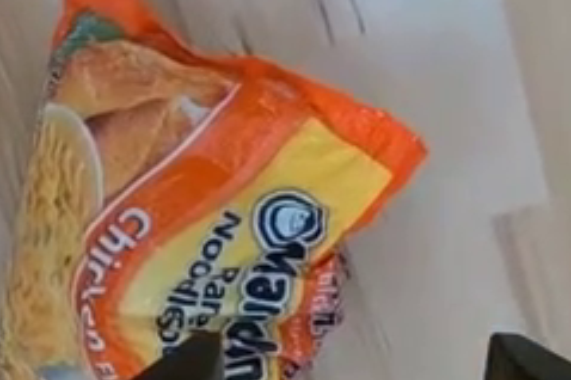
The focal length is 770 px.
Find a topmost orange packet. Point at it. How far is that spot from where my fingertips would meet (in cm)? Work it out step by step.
Where the fingertips would meet: at (360, 370), depth ≈ 10.9 cm
Topmost orange packet: at (211, 163), depth ≈ 21.2 cm
Ahead = object depth − fingertip depth = 21.2 − 10.9 = 10.3 cm
Right of the fingertips ≈ -3.1 cm
Down from the fingertips ≈ -3.9 cm
Distance = √(ahead² + right² + down²) = √(10.3² + (-3.1)² + (-3.9)²) = 11.4 cm
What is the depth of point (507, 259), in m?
0.265
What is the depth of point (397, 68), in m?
0.248
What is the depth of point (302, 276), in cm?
22.5
